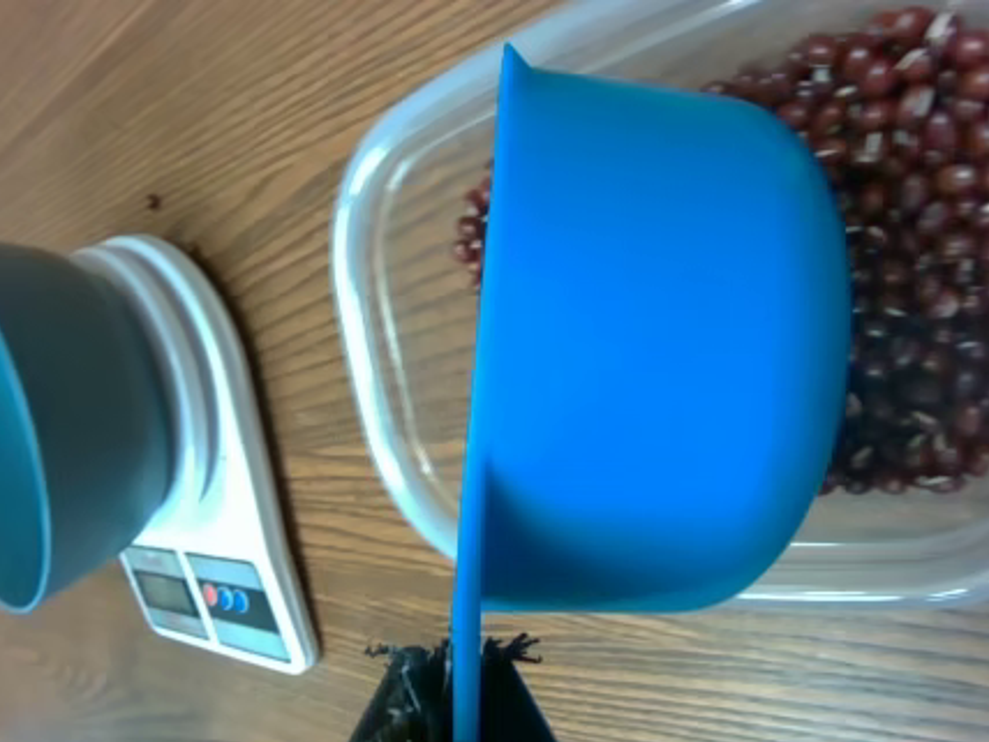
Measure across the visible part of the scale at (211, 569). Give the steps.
Real size ≈ 21.9 cm
Edge pixels: (128, 236), (232, 658)
Apparent size = √((232 - 128)² + (658 - 236)²) = 435 px
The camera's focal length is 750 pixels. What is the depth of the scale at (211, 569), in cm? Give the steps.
Depth = focal length · real size / apparent size = 750 · 21.9 / 435 = 37.8 cm
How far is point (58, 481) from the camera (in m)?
0.274
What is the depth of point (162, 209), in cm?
36.9
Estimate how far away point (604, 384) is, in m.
0.098
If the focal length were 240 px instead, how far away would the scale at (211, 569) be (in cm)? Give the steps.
Depth = focal length · real size / apparent size = 240 · 21.9 / 435 = 12.1 cm
